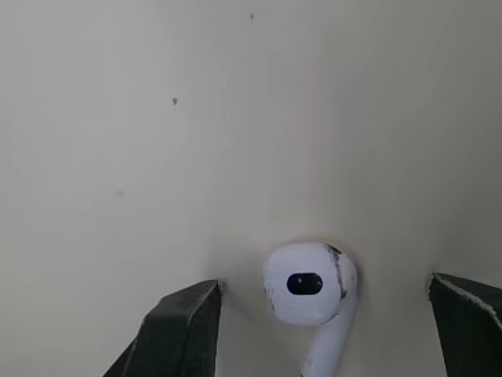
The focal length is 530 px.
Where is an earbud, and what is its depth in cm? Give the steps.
Location: (311, 279)
Edges: (276, 315), (354, 315)
Span in the image = 354 - 276 = 78 px
Physical span ≈ 1.5 cm
Depth = focal length × physical span / span in the image = 530 × 1.5 / 78 = 10.2 cm
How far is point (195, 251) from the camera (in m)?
0.099
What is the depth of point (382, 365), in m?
0.104
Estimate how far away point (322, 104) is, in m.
0.088
